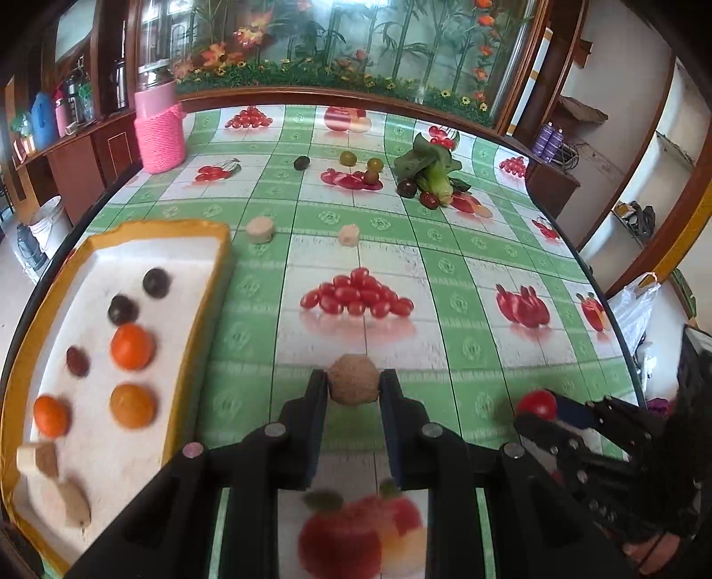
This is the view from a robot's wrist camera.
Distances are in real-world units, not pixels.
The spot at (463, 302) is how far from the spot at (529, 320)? 91 mm.
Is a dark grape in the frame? Yes.
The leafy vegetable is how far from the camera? 342 mm.
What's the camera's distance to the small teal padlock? Not in the image.
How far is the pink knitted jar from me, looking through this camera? 259 mm.
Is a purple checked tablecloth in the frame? No.
